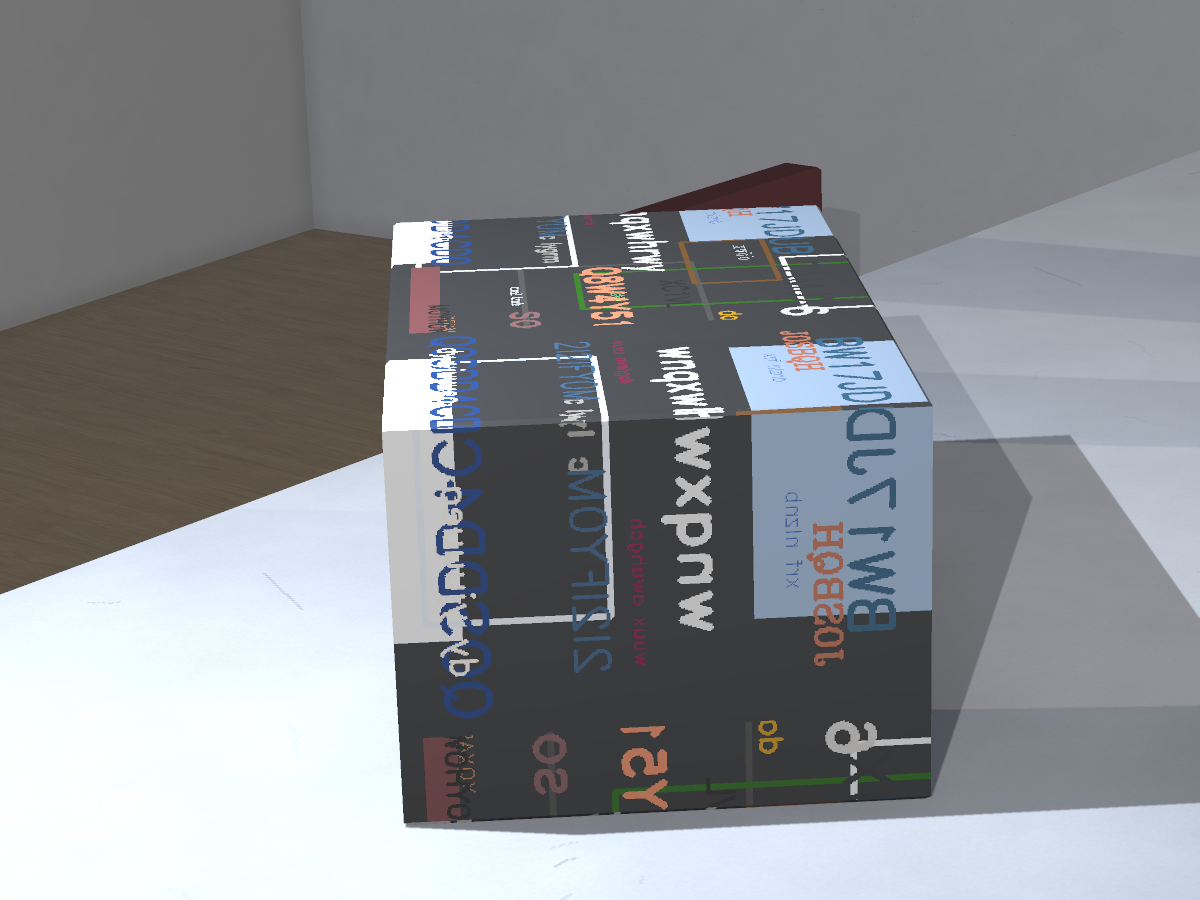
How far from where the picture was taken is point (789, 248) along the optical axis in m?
0.590

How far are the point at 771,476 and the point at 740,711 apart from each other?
0.044 metres

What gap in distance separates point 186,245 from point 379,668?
160.31 inches

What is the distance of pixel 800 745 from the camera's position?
503mm

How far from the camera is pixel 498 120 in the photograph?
14.952ft

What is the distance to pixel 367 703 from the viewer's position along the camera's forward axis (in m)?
0.557

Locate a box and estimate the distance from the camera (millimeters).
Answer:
(652, 519), 488 millimeters

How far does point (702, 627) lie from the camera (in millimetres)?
495

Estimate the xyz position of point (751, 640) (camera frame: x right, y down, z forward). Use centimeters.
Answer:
(2.6, 3.3, 49.6)

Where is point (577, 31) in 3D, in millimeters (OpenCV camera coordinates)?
(-35, -650, 4423)

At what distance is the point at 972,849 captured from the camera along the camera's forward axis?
1.601ft

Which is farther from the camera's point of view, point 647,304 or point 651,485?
point 647,304

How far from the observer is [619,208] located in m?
4.470

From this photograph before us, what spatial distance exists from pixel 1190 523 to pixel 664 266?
14.6cm

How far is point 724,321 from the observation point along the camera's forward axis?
0.537 m

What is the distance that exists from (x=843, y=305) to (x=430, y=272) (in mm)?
88

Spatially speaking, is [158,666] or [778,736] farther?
[158,666]

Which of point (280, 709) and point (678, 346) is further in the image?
point (280, 709)
